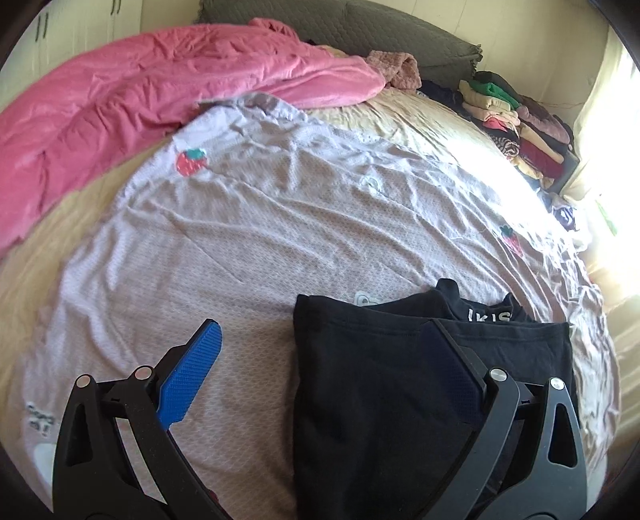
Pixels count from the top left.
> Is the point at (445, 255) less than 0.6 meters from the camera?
Yes
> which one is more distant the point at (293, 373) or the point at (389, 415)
The point at (293, 373)
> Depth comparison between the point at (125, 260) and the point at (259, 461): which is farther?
The point at (125, 260)
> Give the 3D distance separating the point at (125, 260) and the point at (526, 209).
0.864 meters
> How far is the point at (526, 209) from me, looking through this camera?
0.514 meters
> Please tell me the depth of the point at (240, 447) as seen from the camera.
0.130 meters
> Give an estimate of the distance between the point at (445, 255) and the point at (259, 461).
0.306 meters
